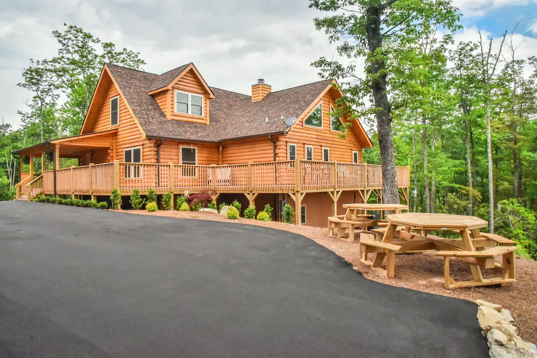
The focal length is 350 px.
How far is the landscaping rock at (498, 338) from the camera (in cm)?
362.5
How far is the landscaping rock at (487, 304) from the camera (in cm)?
439.1
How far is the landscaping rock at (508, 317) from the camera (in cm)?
420.3
